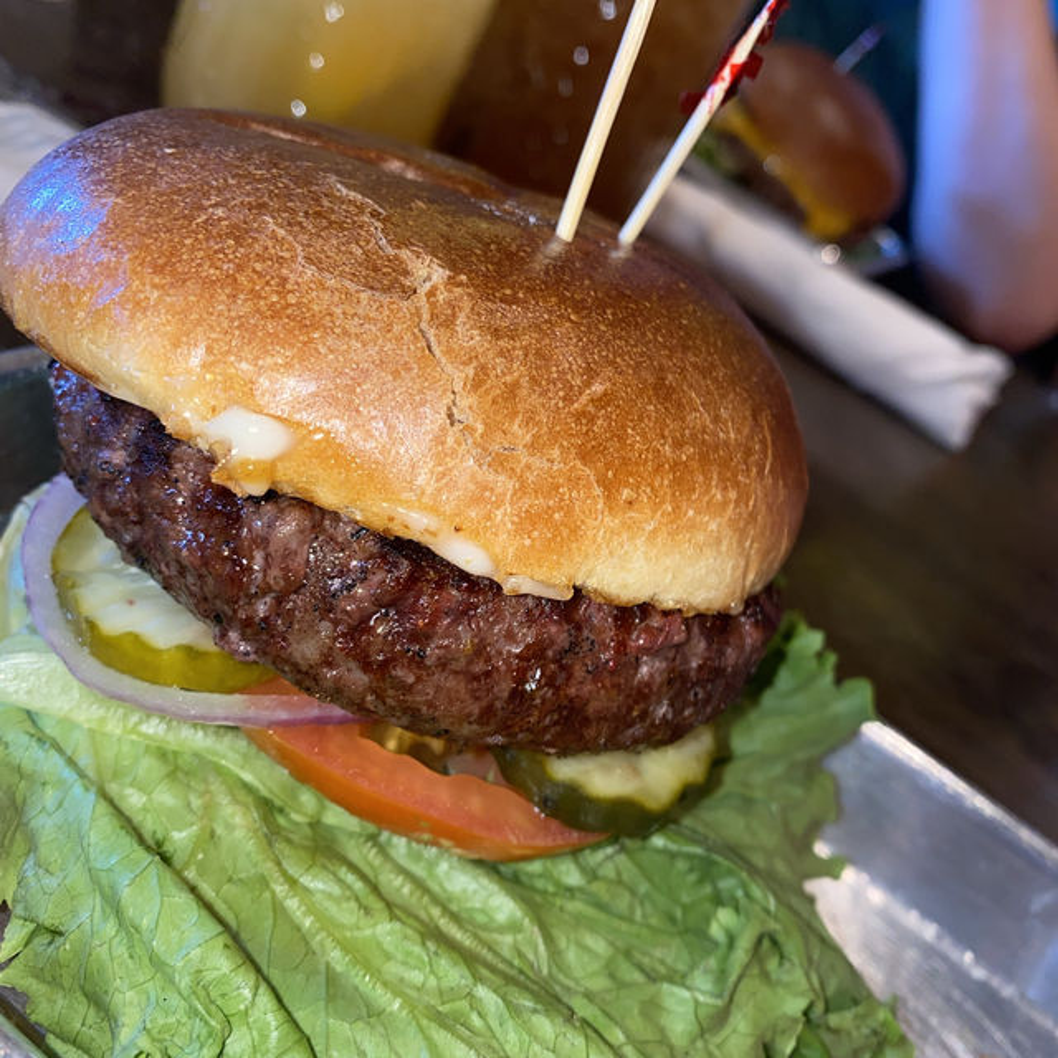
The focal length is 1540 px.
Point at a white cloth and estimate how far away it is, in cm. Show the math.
Location: (837, 311)
Opposite edges: (665, 199), (982, 410)
Size in the image = sqrt((982 - 665)^2 + (410 - 199)^2) = 381 px
True size ≈ 13.1 cm
Depth = focal length * true size / size in the image = 1540 * 13.1 / 381 = 53.0 cm
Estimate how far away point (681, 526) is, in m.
0.24
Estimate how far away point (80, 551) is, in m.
0.28
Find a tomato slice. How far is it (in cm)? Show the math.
Location: (415, 795)
Opposite edges: (243, 729), (594, 842)
Size in the image = sqrt((594 - 243)^2 + (842 - 729)^2) = 369 px
True size ≈ 6.5 cm
Depth = focal length * true size / size in the image = 1540 * 6.5 / 369 = 27.1 cm
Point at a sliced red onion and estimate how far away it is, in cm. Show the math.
Location: (121, 683)
Opposite edges: (22, 554), (343, 723)
Size in the image = sqrt((343 - 22)^2 + (723 - 554)^2) = 363 px
True size ≈ 6.2 cm
Depth = focal length * true size / size in the image = 1540 * 6.2 / 363 = 26.3 cm
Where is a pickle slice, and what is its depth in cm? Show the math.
Location: (615, 782)
Opposite edges: (511, 784), (706, 777)
Size in the image = sqrt((706 - 511)^2 + (784 - 777)^2) = 195 px
True size ≈ 3.6 cm
Depth = focal length * true size / size in the image = 1540 * 3.6 / 195 = 28.4 cm
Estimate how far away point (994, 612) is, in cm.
44.4
